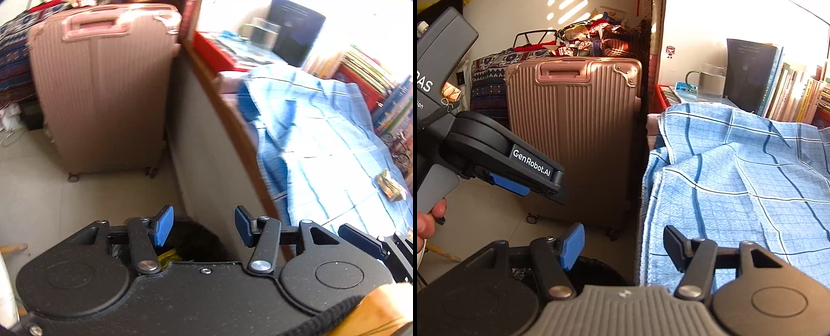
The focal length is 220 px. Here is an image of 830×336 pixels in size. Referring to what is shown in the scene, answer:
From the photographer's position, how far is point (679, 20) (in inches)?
22.17

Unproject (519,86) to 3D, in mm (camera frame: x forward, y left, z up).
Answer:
(685, 365, 288)

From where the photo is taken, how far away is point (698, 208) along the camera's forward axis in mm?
260

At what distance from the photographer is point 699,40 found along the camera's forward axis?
0.588 m

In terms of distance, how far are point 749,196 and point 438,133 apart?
0.342 metres

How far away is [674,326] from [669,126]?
0.344m

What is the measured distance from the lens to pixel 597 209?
0.942 m

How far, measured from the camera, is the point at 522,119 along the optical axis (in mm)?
753

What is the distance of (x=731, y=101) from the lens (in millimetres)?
581

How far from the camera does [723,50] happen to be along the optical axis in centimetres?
58.9

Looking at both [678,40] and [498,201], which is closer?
[678,40]

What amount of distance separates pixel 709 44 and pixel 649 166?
535 millimetres

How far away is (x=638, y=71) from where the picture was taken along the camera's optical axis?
2.136 feet

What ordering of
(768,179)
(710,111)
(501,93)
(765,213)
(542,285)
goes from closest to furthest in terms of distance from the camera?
(542,285), (765,213), (768,179), (710,111), (501,93)

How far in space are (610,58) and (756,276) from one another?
0.799 m

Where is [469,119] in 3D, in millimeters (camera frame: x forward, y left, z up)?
(102, 87, 28)

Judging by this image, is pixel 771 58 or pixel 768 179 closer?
pixel 768 179

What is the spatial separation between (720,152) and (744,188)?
7.1cm

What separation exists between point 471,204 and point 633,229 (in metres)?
0.984

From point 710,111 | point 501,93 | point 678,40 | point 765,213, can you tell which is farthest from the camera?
point 501,93

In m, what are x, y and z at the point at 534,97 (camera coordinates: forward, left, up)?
(0.702, 0.308, 0.245)

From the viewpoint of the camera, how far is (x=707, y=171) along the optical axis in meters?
0.300

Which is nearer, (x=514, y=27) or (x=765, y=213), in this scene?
(x=765, y=213)
